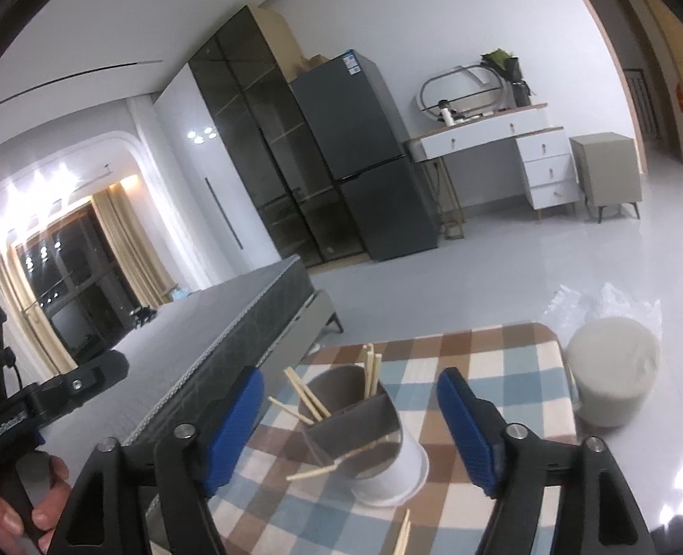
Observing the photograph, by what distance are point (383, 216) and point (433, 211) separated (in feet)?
1.141

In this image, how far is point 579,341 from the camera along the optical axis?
20.98 inches

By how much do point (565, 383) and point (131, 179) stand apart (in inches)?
185.54

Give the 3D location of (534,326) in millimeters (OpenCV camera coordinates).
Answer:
(363, 89, 461)

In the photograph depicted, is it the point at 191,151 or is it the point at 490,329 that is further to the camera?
the point at 191,151

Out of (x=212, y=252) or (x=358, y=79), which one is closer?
(x=358, y=79)

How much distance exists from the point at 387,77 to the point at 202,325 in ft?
6.675

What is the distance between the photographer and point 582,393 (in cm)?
43.5

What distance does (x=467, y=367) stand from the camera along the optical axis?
0.463m

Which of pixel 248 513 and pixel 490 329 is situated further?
pixel 490 329

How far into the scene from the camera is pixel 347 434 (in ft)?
1.031

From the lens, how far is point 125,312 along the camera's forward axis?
3.416 meters

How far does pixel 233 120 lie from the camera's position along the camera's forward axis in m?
1.993

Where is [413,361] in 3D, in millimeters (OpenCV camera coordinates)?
(140, 162, 546)

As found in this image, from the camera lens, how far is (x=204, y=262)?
102.95 inches

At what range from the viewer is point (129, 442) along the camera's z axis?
0.533m

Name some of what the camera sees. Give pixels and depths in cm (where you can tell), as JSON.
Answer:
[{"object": "round grey stool", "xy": [614, 371]}, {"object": "checked cloth", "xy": [501, 371], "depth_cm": 41.5}, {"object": "round divided utensil holder", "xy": [368, 443]}]

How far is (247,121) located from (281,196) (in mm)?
678
